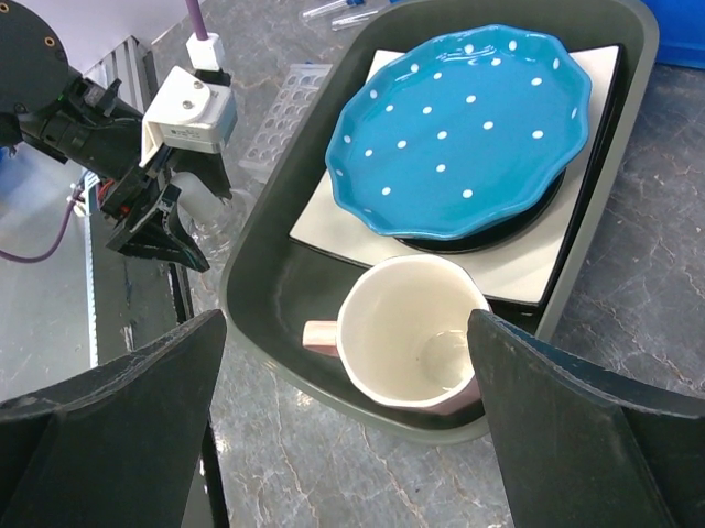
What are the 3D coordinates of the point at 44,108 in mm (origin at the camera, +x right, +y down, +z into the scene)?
(-203, -104, 283)

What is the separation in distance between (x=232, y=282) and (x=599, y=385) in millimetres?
317

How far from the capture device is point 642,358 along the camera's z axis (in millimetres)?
272

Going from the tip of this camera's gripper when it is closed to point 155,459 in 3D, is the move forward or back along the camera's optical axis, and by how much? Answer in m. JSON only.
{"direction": "back", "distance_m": 0.051}

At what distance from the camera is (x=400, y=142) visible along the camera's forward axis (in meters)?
0.35

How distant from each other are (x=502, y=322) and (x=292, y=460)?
0.27 metres

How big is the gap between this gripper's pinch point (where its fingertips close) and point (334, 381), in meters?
0.18

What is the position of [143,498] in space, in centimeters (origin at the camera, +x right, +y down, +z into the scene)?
(-4.5, 5.0, 9.2)

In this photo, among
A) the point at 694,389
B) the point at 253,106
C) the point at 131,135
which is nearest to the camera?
the point at 694,389

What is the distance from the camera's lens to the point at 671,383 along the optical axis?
0.26 m

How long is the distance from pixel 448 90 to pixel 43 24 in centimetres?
28.6

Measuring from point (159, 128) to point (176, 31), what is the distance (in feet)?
1.74

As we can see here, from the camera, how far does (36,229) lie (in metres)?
0.65

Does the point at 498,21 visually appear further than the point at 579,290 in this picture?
Yes

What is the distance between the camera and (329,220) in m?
0.37

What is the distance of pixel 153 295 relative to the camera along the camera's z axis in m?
0.48

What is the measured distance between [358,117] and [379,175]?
2.73 inches

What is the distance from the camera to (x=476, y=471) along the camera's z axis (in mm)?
287

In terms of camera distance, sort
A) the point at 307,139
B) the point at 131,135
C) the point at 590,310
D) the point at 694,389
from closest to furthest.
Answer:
the point at 694,389 < the point at 590,310 < the point at 131,135 < the point at 307,139

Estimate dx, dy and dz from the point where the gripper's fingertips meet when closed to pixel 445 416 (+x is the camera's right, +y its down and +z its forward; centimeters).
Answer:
(5.9, 7.0, 10.9)

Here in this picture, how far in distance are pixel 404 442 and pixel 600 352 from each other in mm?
148

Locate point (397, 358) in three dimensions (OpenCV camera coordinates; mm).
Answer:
(31, 61, 285)

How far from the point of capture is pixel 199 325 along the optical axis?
0.427 ft

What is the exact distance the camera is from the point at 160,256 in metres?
0.37

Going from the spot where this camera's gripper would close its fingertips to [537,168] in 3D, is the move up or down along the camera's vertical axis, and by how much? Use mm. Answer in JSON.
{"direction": "up", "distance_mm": 84}

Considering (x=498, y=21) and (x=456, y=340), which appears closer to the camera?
(x=456, y=340)

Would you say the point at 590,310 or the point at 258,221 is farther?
the point at 258,221
